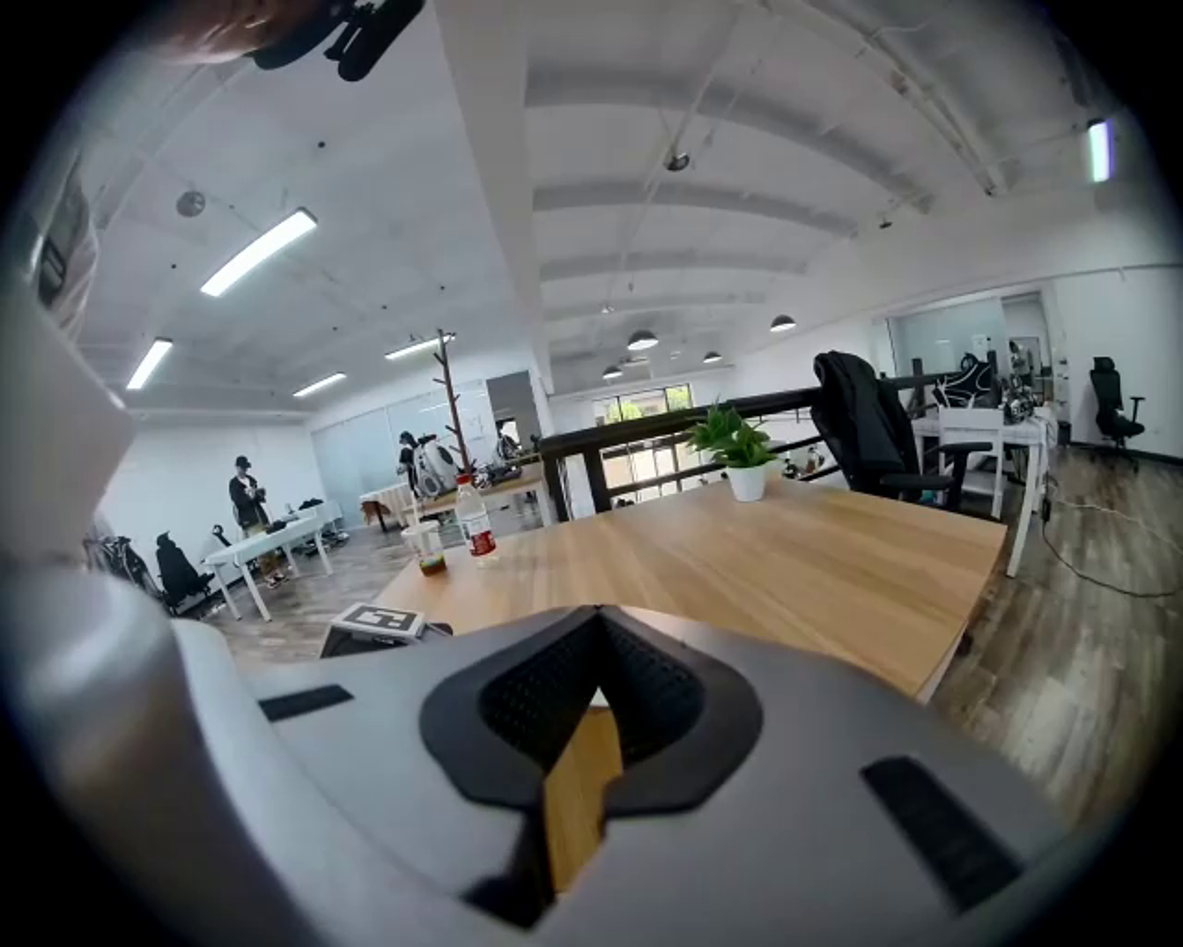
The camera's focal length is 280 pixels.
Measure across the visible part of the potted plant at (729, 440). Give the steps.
Physical size ≈ 21.6 cm
Edges: (708, 416), (764, 481)
Apparent size = sqrt((764 - 708)^2 + (481 - 416)^2) = 86 px
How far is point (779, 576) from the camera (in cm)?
37.1
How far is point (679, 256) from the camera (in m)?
3.668
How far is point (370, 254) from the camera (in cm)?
223.1
